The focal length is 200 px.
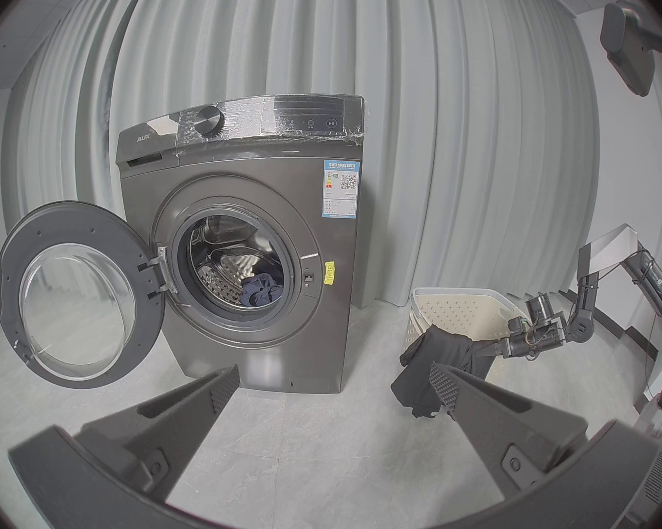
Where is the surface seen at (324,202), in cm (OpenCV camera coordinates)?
(-1.3, -11.9, 38.2)

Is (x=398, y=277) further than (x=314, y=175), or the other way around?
(x=398, y=277)

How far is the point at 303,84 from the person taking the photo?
0.708m

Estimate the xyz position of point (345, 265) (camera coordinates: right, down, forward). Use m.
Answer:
(0.031, 0.002, 0.436)

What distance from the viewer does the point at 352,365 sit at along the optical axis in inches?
30.27

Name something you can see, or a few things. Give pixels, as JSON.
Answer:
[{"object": "washer door", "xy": [73, 295]}]

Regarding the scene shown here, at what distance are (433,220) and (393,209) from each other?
0.753ft

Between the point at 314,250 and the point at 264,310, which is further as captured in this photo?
the point at 264,310

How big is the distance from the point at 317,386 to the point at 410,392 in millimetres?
299

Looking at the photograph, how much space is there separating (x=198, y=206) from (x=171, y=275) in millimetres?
217

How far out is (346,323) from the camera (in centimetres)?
49.7

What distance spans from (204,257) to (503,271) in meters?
1.724

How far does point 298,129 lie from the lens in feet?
1.046

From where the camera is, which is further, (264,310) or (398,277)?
(398,277)

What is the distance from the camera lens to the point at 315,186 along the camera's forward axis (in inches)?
14.54

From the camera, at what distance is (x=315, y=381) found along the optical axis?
1.959 feet

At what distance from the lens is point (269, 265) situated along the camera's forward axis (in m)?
0.776

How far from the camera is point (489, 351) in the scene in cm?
41.7
